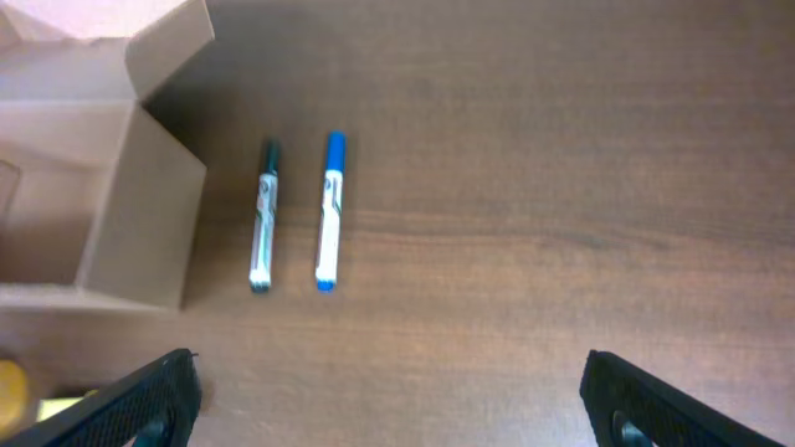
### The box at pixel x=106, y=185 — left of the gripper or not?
Yes.

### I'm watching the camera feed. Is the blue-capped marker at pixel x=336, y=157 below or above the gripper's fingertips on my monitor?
Above.

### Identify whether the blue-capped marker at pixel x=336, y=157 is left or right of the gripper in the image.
Left.

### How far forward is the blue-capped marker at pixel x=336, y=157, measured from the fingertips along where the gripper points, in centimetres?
Around 27.0 centimetres.

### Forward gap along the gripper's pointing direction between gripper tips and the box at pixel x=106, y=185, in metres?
Around 0.171 metres.

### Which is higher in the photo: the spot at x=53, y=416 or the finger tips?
The finger tips.

